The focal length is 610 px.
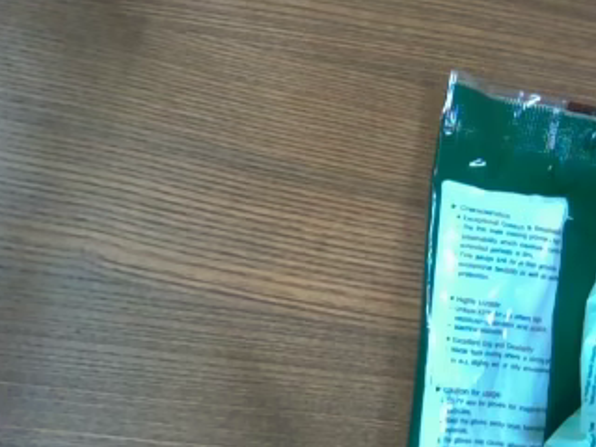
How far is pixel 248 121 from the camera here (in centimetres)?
23.7

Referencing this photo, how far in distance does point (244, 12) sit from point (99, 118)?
7.1 centimetres

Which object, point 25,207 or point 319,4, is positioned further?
point 319,4

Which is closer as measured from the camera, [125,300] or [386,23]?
[125,300]

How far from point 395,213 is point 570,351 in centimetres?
8.5

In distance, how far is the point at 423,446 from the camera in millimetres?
222

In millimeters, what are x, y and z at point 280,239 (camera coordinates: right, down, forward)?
(-7, 6, 234)

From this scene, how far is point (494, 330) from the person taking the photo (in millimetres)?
229

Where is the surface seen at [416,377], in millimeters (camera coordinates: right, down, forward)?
(46, 59, 236)

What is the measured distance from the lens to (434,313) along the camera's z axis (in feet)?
0.746

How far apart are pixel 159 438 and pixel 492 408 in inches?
4.83

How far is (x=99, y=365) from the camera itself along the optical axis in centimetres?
22.3

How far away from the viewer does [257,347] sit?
230 mm

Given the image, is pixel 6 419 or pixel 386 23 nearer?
pixel 6 419

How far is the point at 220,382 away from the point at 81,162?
9.7cm

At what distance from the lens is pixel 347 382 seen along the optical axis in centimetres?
23.3

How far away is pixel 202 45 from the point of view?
23.7 cm

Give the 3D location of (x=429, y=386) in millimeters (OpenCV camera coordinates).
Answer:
(48, 60, 225)

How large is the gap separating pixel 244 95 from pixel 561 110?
0.132 meters

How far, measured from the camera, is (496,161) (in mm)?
240

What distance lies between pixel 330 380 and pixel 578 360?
0.096m
